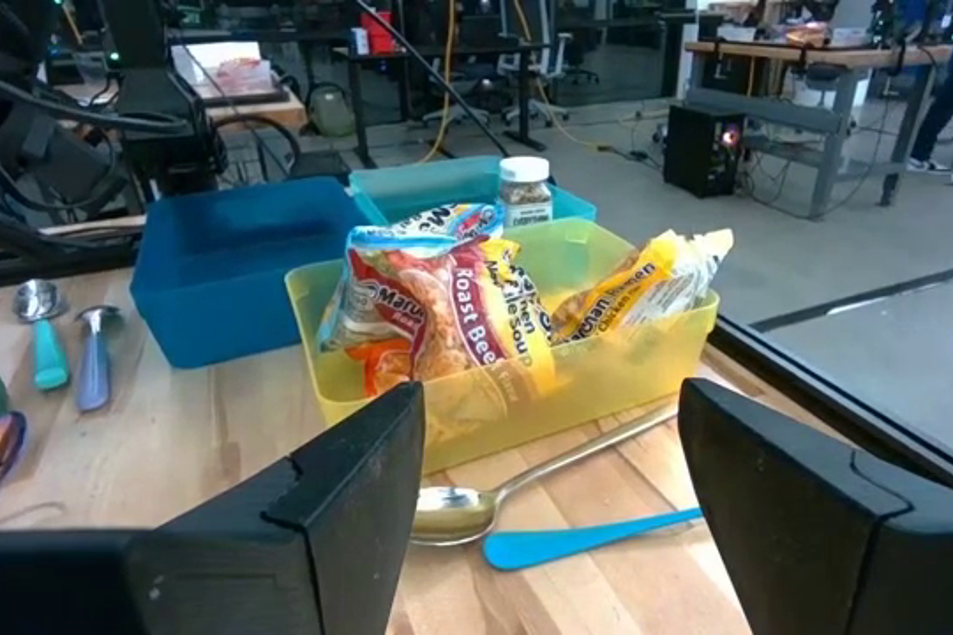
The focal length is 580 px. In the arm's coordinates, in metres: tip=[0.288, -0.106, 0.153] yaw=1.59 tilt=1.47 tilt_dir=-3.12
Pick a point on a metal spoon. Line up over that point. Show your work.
Metal spoon: pixel (456, 510)
Going straight down, the gripper lands: below the picture
Offset right in the picture ~ -0.045 m
Offset up in the picture ~ 0.122 m
Picture right, in the arm's axes = (cos(yaw), sin(yaw)) = (cos(1.59), sin(1.59)) = (-0.019, 1.000)
Picture up, in the arm's axes = (-sin(yaw), cos(yaw)) = (-1.000, -0.019)
Move = offset right * picture right + offset up * picture up = -0.045 * (-0.019, 1.000) + 0.122 * (-1.000, -0.019) = (-0.121, -0.047) m
New position = tip + move = (0.288, -0.106) + (-0.121, -0.047) = (0.167, -0.153) m
Length of the move = sqrt((-0.121)**2 + (-0.047)**2) = 0.130 m
Lined up to begin with (within 0.02 m)? 0.130 >= 0.02, so no
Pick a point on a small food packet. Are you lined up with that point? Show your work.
Small food packet: pixel (657, 284)
Going straight down, the gripper lands: below the picture
Offset right in the picture ~ 0.070 m
Offset up in the picture ~ 0.214 m
Picture right, in the arm's axes = (cos(yaw), sin(yaw)) = (cos(1.59), sin(1.59)) = (-0.019, 1.000)
Picture up, in the arm's axes = (-sin(yaw), cos(yaw)) = (-1.000, -0.019)
Move = offset right * picture right + offset up * picture up = 0.070 * (-0.019, 1.000) + 0.214 * (-1.000, -0.019) = (-0.215, 0.066) m
New position = tip + move = (0.288, -0.106) + (-0.215, 0.066) = (0.073, -0.040) m
Length of the move = sqrt((-0.215)**2 + 0.066**2) = 0.225 m
Lined up (within 0.02 m)? 0.225 >= 0.02, so no
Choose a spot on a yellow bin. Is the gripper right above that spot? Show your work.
Yellow bin: pixel (625, 367)
Going straight down, the gripper lands: below the picture
Offset right in the picture ~ 0.053 m
Offset up in the picture ~ 0.209 m
Picture right, in the arm's axes = (cos(yaw), sin(yaw)) = (cos(1.59), sin(1.59)) = (-0.019, 1.000)
Picture up, in the arm's axes = (-sin(yaw), cos(yaw)) = (-1.000, -0.019)
Move = offset right * picture right + offset up * picture up = 0.053 * (-0.019, 1.000) + 0.209 * (-1.000, -0.019) = (-0.210, 0.049) m
New position = tip + move = (0.288, -0.106) + (-0.210, 0.049) = (0.078, -0.057) m
Length of the move = sqrt((-0.210)**2 + 0.049**2) = 0.216 m
Lined up (within 0.02 m)? 0.216 >= 0.02, so no
